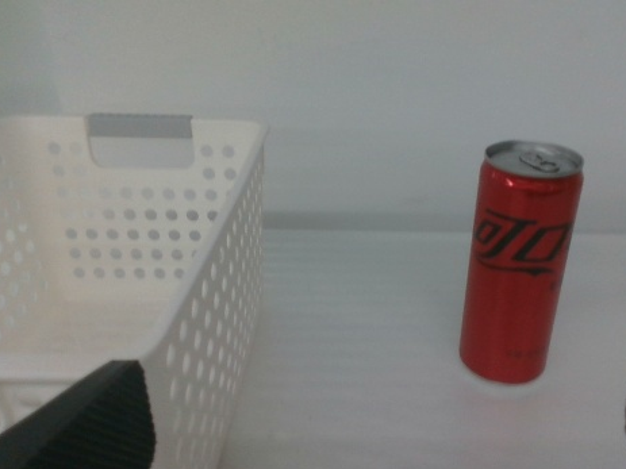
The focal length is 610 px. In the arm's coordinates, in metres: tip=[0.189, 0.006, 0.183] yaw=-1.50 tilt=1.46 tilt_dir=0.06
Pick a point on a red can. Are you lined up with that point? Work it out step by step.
Red can: at (519, 264)
Going straight down, the gripper lands: below the image
Offset right in the image ≈ 0.088 m
Offset up in the image ≈ 0.202 m
Image right, in the arm's axes = (cos(yaw), sin(yaw)) = (cos(-1.50), sin(-1.50)) = (0.071, -0.997)
Image up, in the arm's axes = (-sin(yaw), cos(yaw)) = (0.997, 0.071)
Move = offset right * image right + offset up * image up = 0.088 * (0.071, -0.997) + 0.202 * (0.997, 0.071) = (0.208, -0.073) m
Goal = tip + move = (0.189, 0.006) + (0.208, -0.073) = (0.397, -0.067) m
Distance to move = sqrt(0.208^2 + (-0.073)^2) = 0.220 m
Lined up (within 0.02 m)? 0.220 >= 0.02, so no
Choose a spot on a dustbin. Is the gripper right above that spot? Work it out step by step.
Dustbin: at (107, 270)
Going straight down, the gripper lands: below the image
Offset right in the image ≈ -0.186 m
Offset up in the image ≈ 0.305 m
Image right, in the arm's axes = (cos(yaw), sin(yaw)) = (cos(-1.50), sin(-1.50)) = (0.071, -0.997)
Image up, in the arm's axes = (-sin(yaw), cos(yaw)) = (0.997, 0.071)
Move = offset right * image right + offset up * image up = -0.186 * (0.071, -0.997) + 0.305 * (0.997, 0.071) = (0.291, 0.207) m
Goal = tip + move = (0.189, 0.006) + (0.291, 0.207) = (0.480, 0.213) m
Distance to move = sqrt(0.291^2 + 0.207^2) = 0.357 m
Lined up (within 0.02 m)? 0.357 >= 0.02, so no
